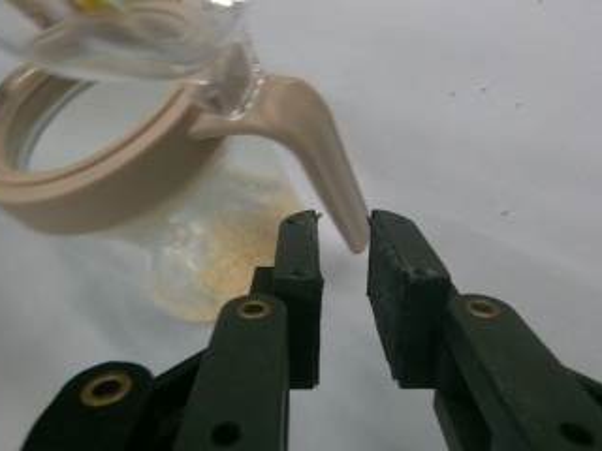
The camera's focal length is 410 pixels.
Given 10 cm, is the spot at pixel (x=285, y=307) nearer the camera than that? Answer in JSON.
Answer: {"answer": true}
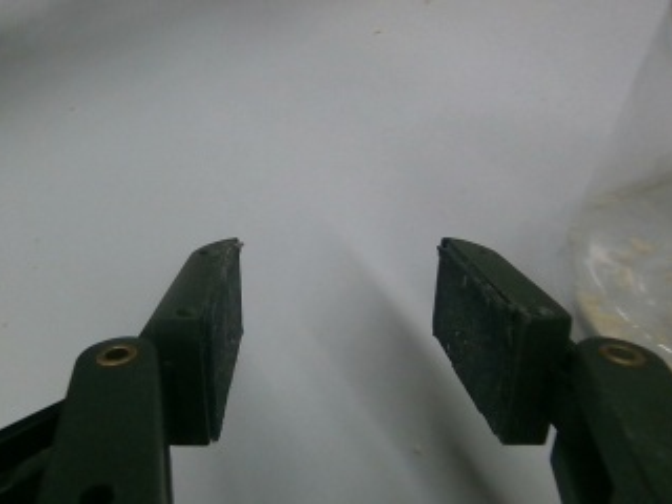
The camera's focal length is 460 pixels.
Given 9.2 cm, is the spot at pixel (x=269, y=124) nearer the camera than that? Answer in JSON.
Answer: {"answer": false}
